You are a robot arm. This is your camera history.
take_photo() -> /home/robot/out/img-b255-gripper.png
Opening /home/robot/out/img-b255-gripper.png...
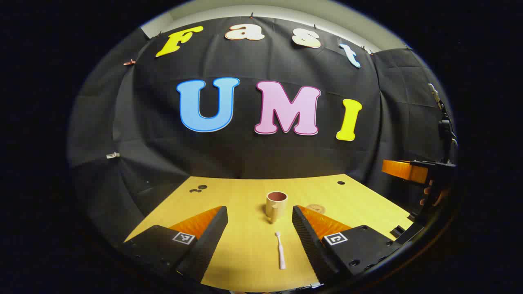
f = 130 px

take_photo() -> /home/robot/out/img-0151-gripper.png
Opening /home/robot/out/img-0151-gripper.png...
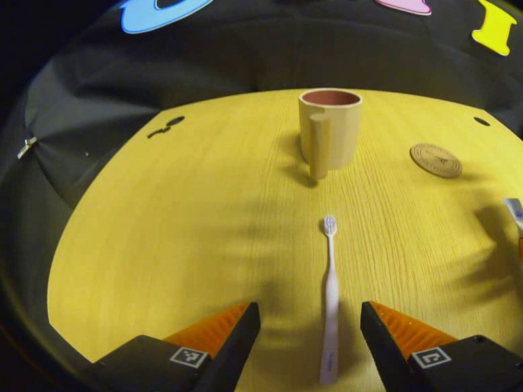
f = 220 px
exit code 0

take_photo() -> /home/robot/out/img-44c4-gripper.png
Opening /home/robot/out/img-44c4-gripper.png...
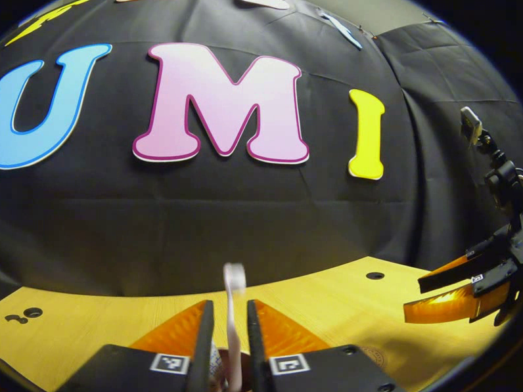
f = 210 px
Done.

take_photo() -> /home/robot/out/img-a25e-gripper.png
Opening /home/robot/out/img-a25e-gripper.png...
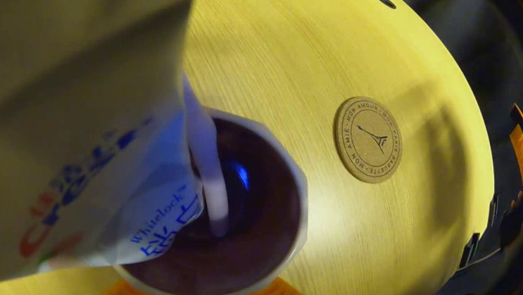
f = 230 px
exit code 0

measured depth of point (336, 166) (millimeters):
198
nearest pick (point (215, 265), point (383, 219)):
point (215, 265)
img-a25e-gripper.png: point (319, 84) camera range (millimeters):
209
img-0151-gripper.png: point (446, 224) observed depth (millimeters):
171
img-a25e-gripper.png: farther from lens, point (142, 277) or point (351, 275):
point (351, 275)
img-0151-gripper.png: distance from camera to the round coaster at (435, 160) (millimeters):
245
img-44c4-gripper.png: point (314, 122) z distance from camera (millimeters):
461
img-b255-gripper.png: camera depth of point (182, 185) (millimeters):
572
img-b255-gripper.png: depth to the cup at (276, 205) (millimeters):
390
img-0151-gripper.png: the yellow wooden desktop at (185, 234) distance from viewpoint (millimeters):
234
